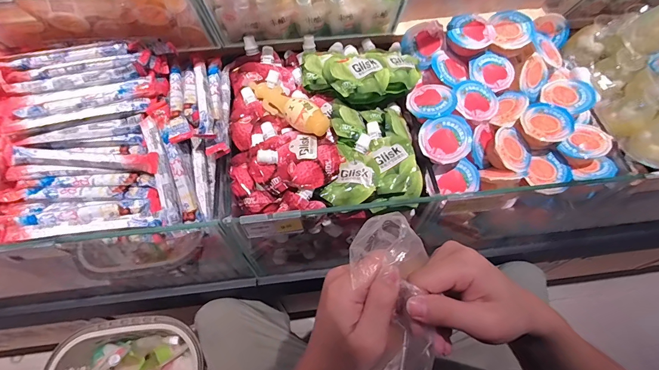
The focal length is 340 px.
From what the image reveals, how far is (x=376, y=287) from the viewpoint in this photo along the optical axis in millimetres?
254

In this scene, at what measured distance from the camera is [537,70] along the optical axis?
561 mm

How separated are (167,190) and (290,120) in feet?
0.677

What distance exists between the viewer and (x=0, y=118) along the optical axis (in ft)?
1.581

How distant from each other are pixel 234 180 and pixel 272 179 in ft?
0.192

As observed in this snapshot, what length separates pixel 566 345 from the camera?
0.995ft

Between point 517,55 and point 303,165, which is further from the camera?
point 517,55

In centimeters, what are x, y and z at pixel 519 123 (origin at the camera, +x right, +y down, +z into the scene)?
(29.8, -9.7, 53.8)

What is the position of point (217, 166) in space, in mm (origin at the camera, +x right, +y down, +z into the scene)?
(-170, -29, 520)

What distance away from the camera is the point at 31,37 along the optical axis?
49.7cm

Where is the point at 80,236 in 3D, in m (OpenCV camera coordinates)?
(-0.335, 0.070, 0.460)

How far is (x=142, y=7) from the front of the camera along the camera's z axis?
1.633 ft

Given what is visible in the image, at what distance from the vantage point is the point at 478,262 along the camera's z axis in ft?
0.851

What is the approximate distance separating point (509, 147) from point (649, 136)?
0.778 ft

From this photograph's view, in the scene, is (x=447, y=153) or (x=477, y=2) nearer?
(x=447, y=153)

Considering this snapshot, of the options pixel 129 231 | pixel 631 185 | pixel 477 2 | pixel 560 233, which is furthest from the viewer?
pixel 560 233

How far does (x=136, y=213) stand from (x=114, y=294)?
0.311 metres

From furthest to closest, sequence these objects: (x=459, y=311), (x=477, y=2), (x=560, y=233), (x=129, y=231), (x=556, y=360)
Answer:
(x=560, y=233) > (x=477, y=2) > (x=129, y=231) > (x=556, y=360) > (x=459, y=311)

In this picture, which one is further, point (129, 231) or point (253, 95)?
point (253, 95)

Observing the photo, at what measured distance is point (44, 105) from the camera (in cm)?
48.7

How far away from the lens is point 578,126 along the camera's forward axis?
0.553m

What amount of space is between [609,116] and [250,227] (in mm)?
621

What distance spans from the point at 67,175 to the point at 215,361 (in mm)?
419
